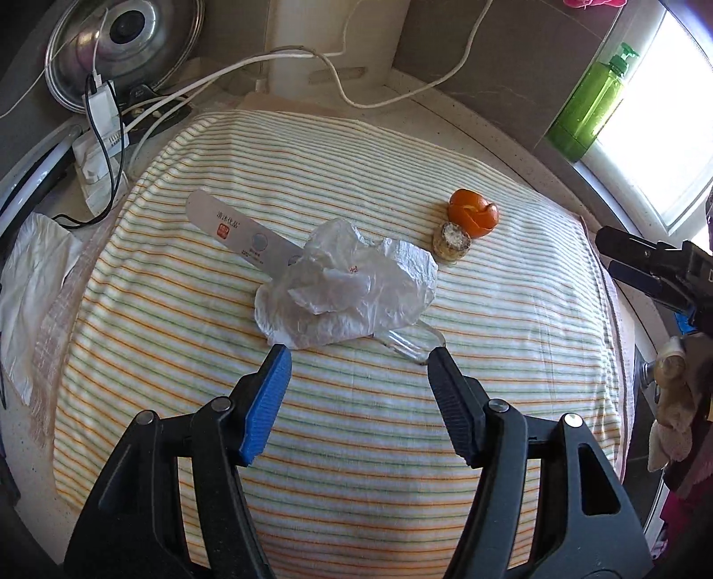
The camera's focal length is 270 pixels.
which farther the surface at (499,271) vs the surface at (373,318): the surface at (499,271)
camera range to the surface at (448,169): 12.7 inches
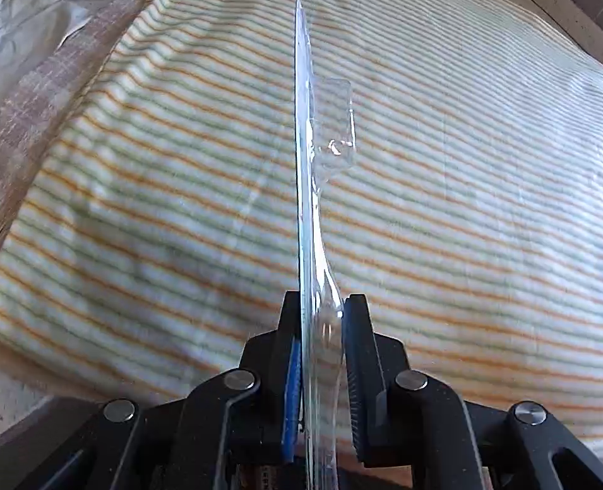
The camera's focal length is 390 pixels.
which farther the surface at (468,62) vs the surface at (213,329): the surface at (468,62)
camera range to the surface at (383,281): 7.9 inches
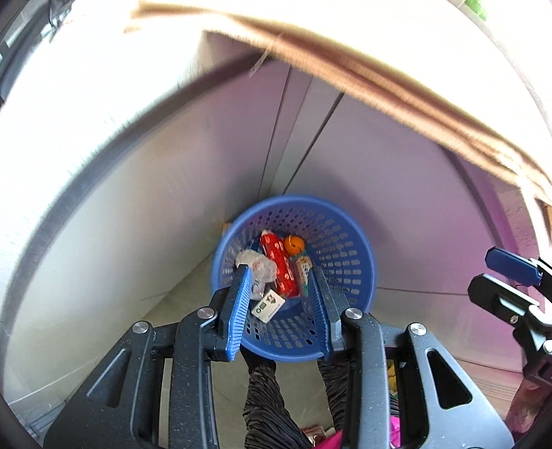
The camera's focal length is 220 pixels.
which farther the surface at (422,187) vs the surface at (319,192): the surface at (319,192)
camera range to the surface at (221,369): 25.3 inches
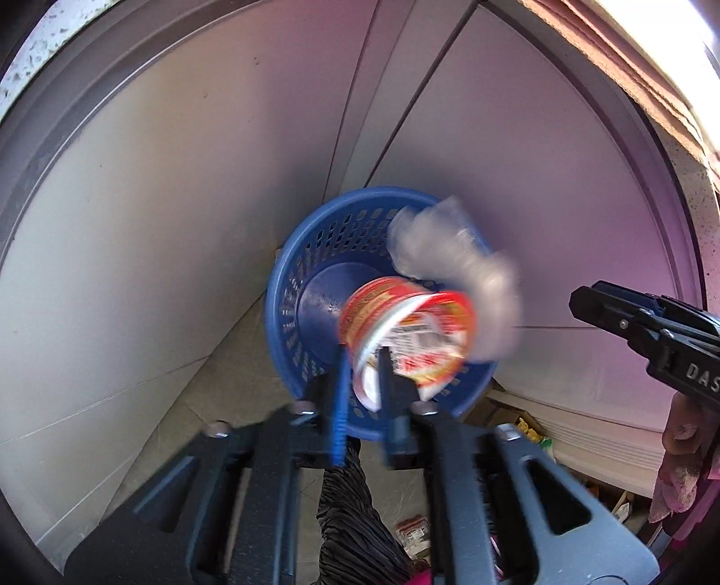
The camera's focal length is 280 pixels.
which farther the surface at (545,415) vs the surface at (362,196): the surface at (545,415)
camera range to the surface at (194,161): 5.4 inches
